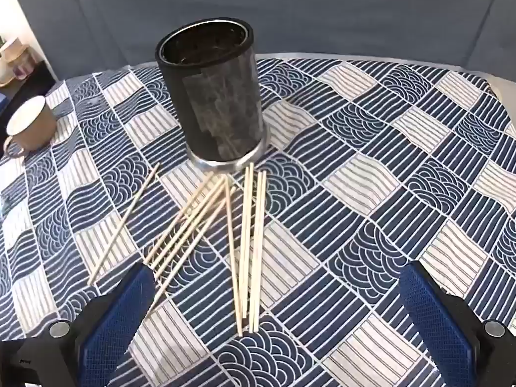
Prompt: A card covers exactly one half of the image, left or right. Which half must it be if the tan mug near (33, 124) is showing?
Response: Right

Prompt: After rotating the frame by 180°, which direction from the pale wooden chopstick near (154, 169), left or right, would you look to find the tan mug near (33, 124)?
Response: Right

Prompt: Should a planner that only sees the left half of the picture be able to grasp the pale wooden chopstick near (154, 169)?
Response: Yes

